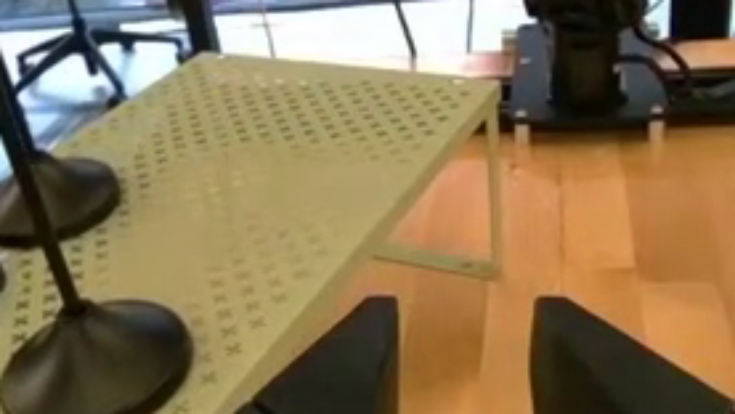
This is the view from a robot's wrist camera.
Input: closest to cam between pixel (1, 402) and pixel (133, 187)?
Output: pixel (1, 402)
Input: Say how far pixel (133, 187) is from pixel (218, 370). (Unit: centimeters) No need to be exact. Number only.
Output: 16
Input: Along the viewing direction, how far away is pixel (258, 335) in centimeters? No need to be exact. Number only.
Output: 33
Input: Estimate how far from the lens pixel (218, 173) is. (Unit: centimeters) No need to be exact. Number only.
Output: 45
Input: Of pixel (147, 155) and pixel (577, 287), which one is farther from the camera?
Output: pixel (577, 287)
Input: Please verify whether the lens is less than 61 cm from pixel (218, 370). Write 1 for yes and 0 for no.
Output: 1
